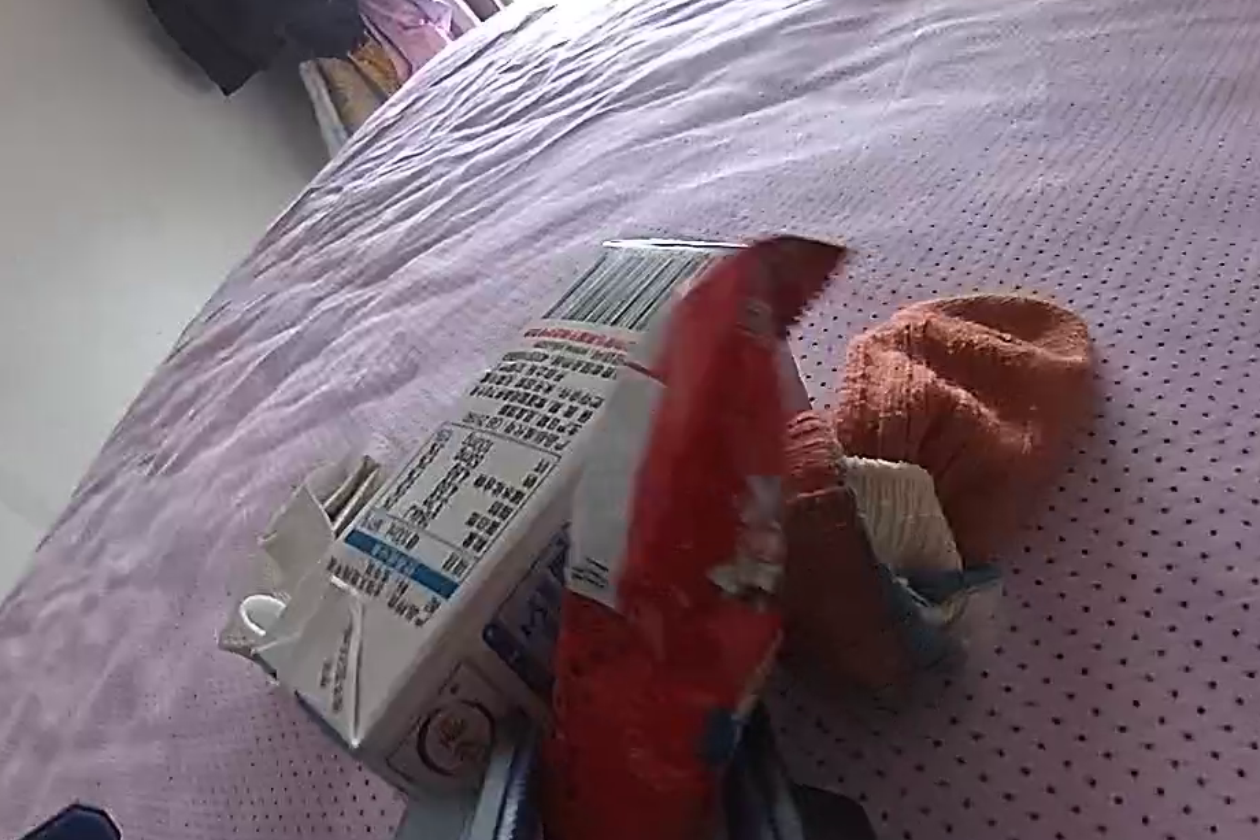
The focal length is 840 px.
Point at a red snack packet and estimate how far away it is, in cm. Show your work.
Position in the image: (669, 628)
Edges: (561, 615), (776, 650)
Size in the image = √((776 - 561)² + (650 - 615)²) = 218 px
Real size ≈ 2.7 cm
Depth = focal length · real size / size in the image = 840 · 2.7 / 218 = 10.4 cm
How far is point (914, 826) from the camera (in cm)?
11.6
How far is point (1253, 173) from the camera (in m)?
0.162
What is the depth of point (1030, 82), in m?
0.241
